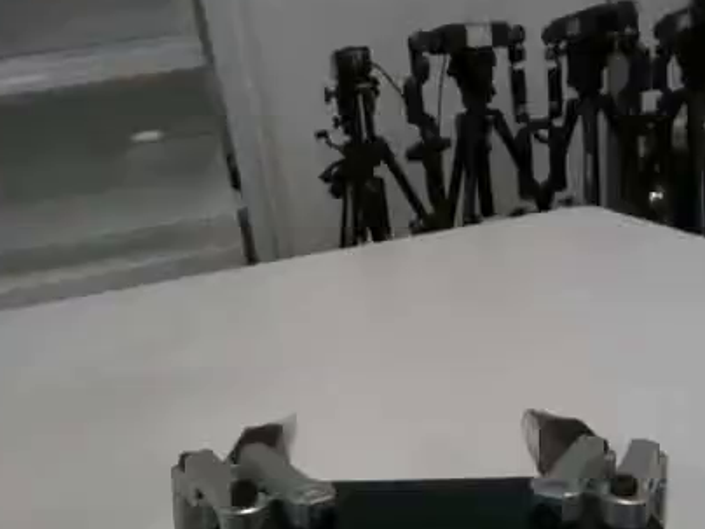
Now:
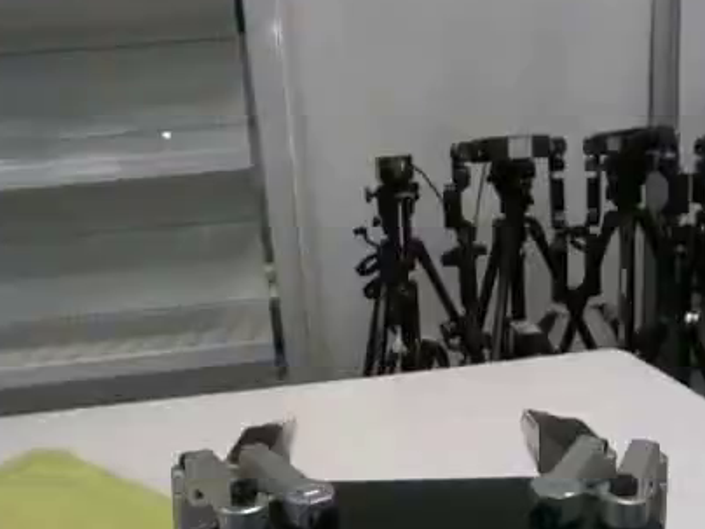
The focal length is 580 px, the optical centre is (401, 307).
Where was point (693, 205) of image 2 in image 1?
[654, 91]
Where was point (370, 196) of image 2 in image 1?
[329, 96]
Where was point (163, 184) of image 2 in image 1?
[108, 99]
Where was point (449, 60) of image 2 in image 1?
out of view
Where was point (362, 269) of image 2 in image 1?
[326, 176]
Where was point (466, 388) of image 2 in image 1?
[441, 249]
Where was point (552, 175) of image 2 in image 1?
[512, 66]
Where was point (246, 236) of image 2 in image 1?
[208, 149]
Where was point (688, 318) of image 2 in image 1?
[652, 197]
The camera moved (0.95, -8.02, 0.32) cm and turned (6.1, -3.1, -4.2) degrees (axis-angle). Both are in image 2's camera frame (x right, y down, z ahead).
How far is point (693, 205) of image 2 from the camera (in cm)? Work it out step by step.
Match in image 1: (654, 91)
Lens distortion: small
Corrected for the turn = (654, 91) rotated by (-6.1, 3.1, 4.2) degrees = (696, 174)
Parallax in y = 174 − 205 = -31 px
Pixels from centre = 174 − 307 = -133 px
Depth = (focal length × move down − pixels from centre × move ahead) / parallax = (580 × (-8.02) − (-133) × 0.32) / (-31) = (-4651.6 − (-42.56)) / (-31) = -4609.04 / (-31) = 148.7 cm
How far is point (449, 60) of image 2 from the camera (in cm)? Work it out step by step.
Match in image 1: out of view, so can't triangulate
Depth ≈ 158.9 cm
